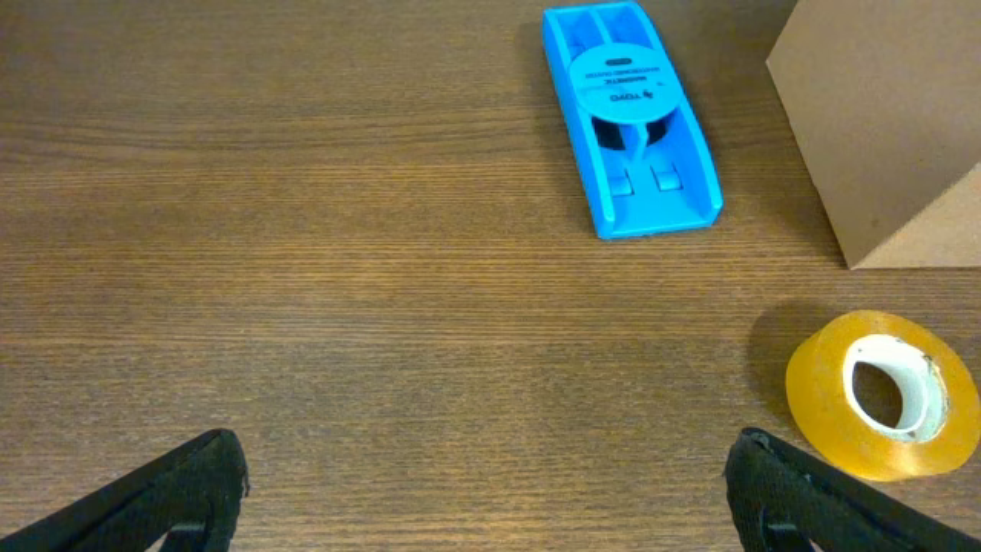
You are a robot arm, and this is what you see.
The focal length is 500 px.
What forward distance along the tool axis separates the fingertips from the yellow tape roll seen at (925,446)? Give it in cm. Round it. 5cm.
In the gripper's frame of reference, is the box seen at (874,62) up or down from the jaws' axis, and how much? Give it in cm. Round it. It's 6cm up in the gripper's frame.
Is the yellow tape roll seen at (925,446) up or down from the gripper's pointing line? You'd move down.
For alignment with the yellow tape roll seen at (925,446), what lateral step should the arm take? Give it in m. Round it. Estimate: 0.14m right.
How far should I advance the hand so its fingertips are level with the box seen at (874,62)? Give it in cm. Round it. Estimated 14cm.
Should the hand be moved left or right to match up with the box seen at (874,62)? right
